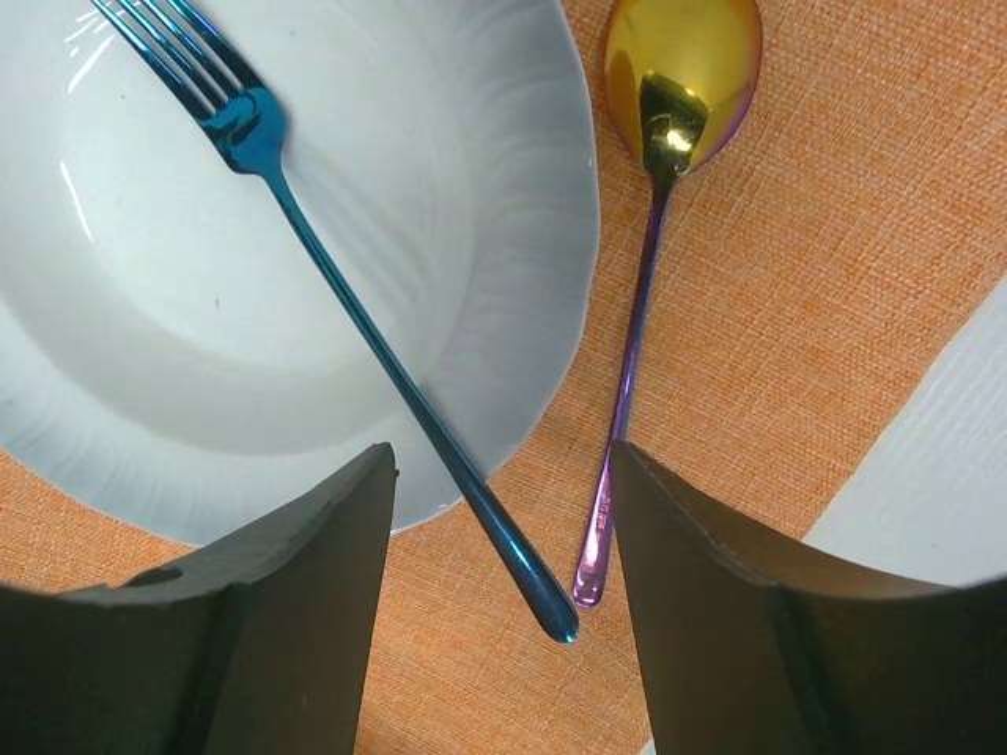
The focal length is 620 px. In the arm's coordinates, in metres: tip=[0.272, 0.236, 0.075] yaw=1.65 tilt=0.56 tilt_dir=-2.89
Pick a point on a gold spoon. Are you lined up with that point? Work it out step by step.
Gold spoon: pixel (683, 58)
Spot straight below the gripper: (506, 432)
Error right in the picture ≈ 0.042 m
Error up in the picture ≈ 0.093 m
Picture right, in the arm's axes = (cos(yaw), sin(yaw)) = (cos(1.65), sin(1.65)) = (-0.079, 0.997)
Picture up, in the arm's axes = (-sin(yaw), cos(yaw)) = (-0.997, -0.079)
Move = error right × picture right + error up × picture up = 0.042 × (-0.079, 0.997) + 0.093 × (-0.997, -0.079) = (-0.096, 0.035) m
New position = tip + move = (0.272, 0.236) + (-0.096, 0.035) = (0.176, 0.271) m
Distance to move = √((-0.096)² + 0.035²) = 0.102 m
Lined up (within 0.02 m)? 0.102 ≥ 0.02, so no
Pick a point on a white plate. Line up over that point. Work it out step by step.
White plate: pixel (191, 378)
Spot straight below the gripper: (506, 432)
Error right in the picture ≈ -0.111 m
Error up in the picture ≈ 0.001 m
Picture right, in the arm's axes = (cos(yaw), sin(yaw)) = (cos(1.65), sin(1.65)) = (-0.079, 0.997)
Picture up, in the arm's axes = (-sin(yaw), cos(yaw)) = (-0.997, -0.079)
Move = error right × picture right + error up × picture up = -0.111 × (-0.079, 0.997) + 0.001 × (-0.997, -0.079) = (0.008, -0.111) m
New position = tip + move = (0.272, 0.236) + (0.008, -0.111) = (0.280, 0.125) m
Distance to move = √(0.008² + (-0.111)²) = 0.111 m
Lined up already (within 0.02 m)? 0.111 ≥ 0.02, so no
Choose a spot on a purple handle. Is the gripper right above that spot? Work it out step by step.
Purple handle: pixel (592, 570)
Spot straight below the gripper: (506, 432)
Error right in the picture ≈ 0.026 m
Error up in the picture ≈ -0.070 m
Picture right, in the arm's axes = (cos(yaw), sin(yaw)) = (cos(1.65), sin(1.65)) = (-0.079, 0.997)
Picture up, in the arm's axes = (-sin(yaw), cos(yaw)) = (-0.997, -0.079)
Move = error right × picture right + error up × picture up = 0.026 × (-0.079, 0.997) + (-0.070) × (-0.997, -0.079) = (0.068, 0.031) m
New position = tip + move = (0.272, 0.236) + (0.068, 0.031) = (0.340, 0.267) m
Distance to move = √(0.068² + 0.031²) = 0.075 m
Lined up (within 0.02 m)? 0.075 ≥ 0.02, so no
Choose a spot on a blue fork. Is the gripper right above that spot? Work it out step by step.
Blue fork: pixel (214, 85)
Spot straight below the gripper: (506, 432)
Error right in the picture ≈ -0.084 m
Error up in the picture ≈ 0.090 m
Picture right, in the arm's axes = (cos(yaw), sin(yaw)) = (cos(1.65), sin(1.65)) = (-0.079, 0.997)
Picture up, in the arm's axes = (-sin(yaw), cos(yaw)) = (-0.997, -0.079)
Move = error right × picture right + error up × picture up = -0.084 × (-0.079, 0.997) + 0.090 × (-0.997, -0.079) = (-0.083, -0.091) m
New position = tip + move = (0.272, 0.236) + (-0.083, -0.091) = (0.189, 0.145) m
Distance to move = √((-0.083)² + (-0.091)²) = 0.123 m
Lined up (within 0.02 m)? 0.123 ≥ 0.02, so no
